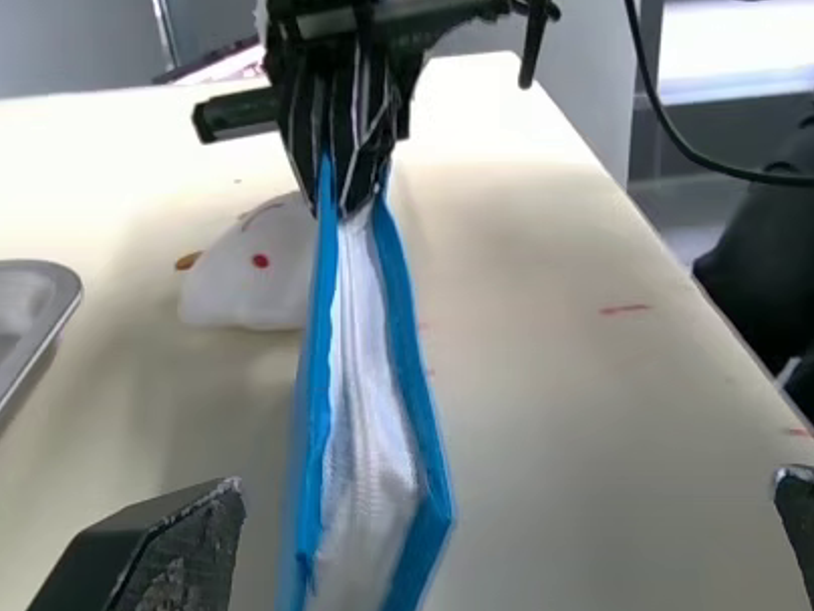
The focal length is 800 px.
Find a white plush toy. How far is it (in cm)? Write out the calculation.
Position in the image: (252, 283)
Edge pixels: (241, 328), (251, 208)
Size in the image = √((251 - 241)² + (328 - 208)²) = 120 px
Actual size ≈ 5.0 cm
Distance from the camera = focal length × actual size / size in the image = 800 × 5.0 / 120 = 33.3 cm
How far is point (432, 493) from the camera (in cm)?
13.8
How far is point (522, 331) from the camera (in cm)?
32.3
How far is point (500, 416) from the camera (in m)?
0.278
